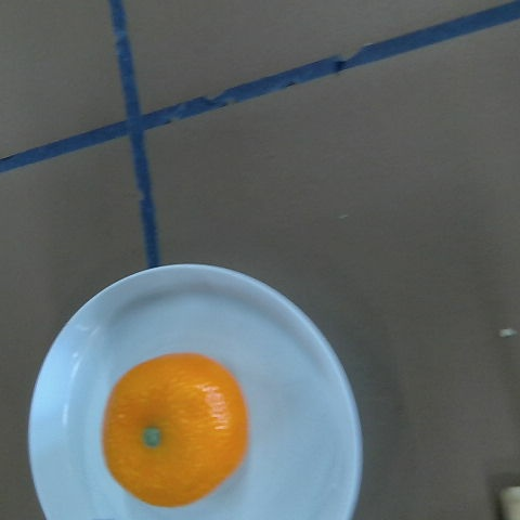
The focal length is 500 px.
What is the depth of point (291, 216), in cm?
28.3
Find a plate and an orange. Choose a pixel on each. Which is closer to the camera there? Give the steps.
Plate: at (298, 473), depth ~ 26.6 cm
Orange: at (176, 412), depth ~ 23.6 cm
Comparison: 23.6 < 26.6
Closer to the camera: orange
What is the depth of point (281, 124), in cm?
28.9
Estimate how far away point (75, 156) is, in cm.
32.5
